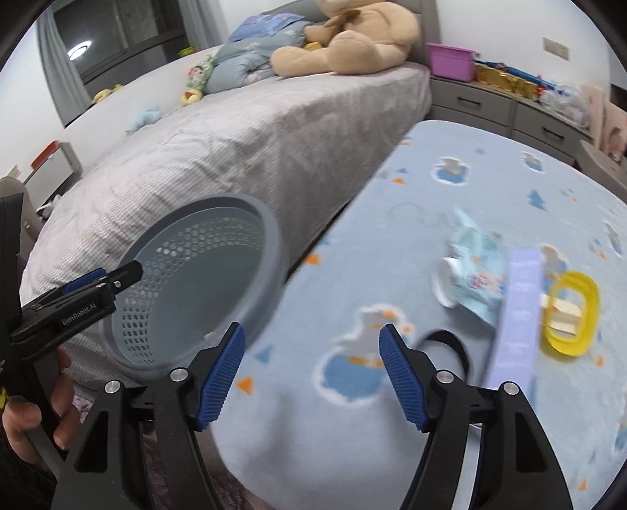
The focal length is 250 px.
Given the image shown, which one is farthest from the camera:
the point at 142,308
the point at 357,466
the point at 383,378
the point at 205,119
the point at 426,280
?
the point at 205,119

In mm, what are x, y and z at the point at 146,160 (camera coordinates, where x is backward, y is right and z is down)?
(-463, -404, -234)

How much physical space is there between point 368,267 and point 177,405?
199 mm

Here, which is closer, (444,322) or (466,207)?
(444,322)

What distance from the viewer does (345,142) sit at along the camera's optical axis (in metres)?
0.68

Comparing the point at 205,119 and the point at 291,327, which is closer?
the point at 291,327

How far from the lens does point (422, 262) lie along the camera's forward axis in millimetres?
219

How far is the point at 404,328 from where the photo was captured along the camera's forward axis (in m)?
0.18

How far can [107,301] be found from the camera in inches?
4.38

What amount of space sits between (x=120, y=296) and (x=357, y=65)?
951 millimetres

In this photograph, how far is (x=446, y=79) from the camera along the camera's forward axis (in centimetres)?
88.0

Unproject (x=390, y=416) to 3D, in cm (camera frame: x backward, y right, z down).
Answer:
(-13.8, 5.4, 11.2)

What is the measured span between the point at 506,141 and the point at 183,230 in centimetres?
66.1

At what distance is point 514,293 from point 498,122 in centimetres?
124.7

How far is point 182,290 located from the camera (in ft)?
1.26

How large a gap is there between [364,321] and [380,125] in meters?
0.80

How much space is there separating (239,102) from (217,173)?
394mm

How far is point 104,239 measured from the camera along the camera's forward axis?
12.31 inches

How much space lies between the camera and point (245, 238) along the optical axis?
0.36m

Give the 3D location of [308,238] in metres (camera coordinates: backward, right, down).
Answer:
(-0.728, -0.014, -0.048)

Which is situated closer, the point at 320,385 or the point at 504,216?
the point at 320,385

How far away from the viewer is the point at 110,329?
0.21 meters

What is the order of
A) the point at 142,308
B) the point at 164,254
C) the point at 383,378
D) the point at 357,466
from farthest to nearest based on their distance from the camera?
the point at 164,254 > the point at 142,308 > the point at 383,378 > the point at 357,466
